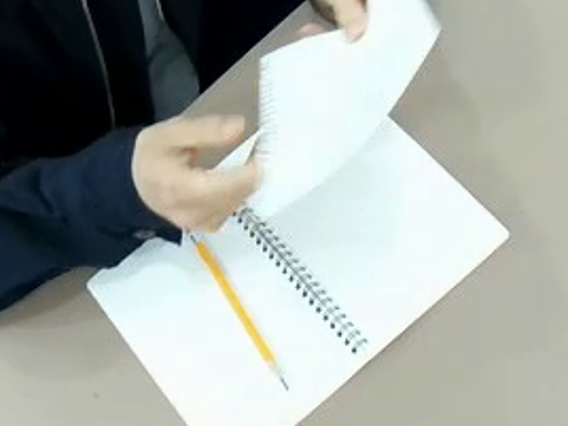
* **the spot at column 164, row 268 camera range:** 24.6 inches
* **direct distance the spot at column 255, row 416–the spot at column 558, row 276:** 9.9 inches
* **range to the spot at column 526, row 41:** 24.5 inches
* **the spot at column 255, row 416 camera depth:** 22.2 inches
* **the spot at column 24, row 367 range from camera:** 24.6 inches
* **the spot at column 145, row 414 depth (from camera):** 23.0 inches
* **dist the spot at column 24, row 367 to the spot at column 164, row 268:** 6.0 inches
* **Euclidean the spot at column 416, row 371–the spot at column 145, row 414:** 8.5 inches
